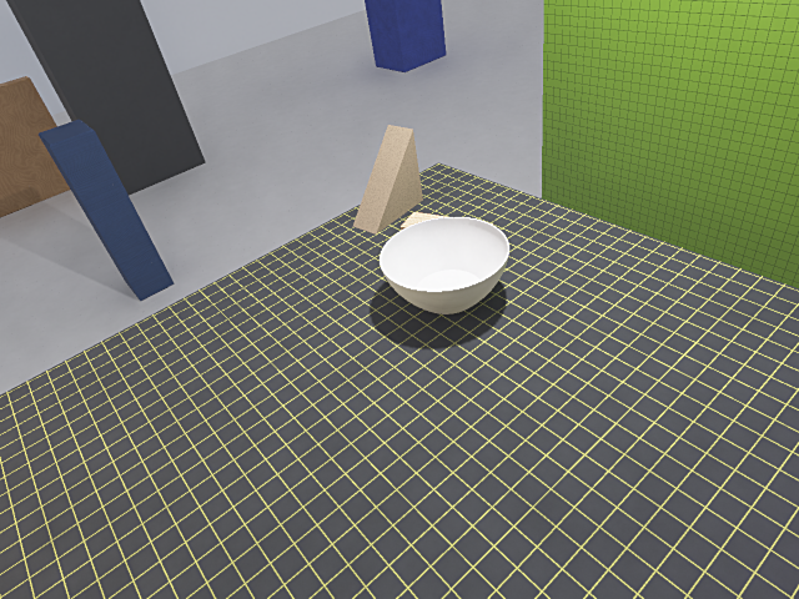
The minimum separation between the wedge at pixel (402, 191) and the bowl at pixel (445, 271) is 138 mm.
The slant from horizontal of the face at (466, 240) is 63 degrees.
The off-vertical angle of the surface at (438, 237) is 25 degrees.
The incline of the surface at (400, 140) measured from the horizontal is 46 degrees.
